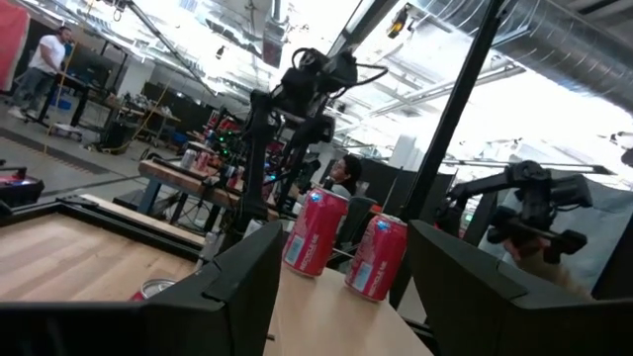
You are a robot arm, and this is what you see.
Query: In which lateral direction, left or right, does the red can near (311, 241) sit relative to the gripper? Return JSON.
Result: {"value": "left"}
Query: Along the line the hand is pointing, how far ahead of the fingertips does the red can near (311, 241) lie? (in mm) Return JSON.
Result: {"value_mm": 294}
